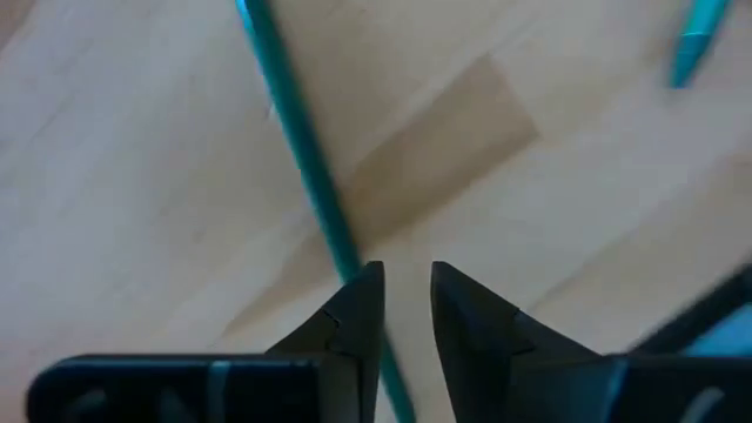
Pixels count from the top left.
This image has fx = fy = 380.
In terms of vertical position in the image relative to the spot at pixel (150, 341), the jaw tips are further up.
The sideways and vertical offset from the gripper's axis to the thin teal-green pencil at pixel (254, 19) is 42 millimetres left and 69 millimetres up.
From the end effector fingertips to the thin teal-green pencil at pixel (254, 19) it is 81 millimetres.
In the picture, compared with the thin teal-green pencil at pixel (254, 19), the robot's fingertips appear lower.
